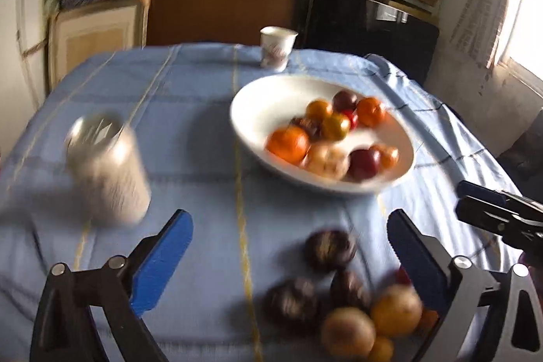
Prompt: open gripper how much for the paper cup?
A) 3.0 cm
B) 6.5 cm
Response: B)

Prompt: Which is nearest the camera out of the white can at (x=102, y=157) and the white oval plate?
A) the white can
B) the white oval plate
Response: A)

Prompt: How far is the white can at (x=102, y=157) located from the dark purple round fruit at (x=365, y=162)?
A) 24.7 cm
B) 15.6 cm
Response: A)

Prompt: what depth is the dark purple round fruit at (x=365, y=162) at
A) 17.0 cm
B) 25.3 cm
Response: B)

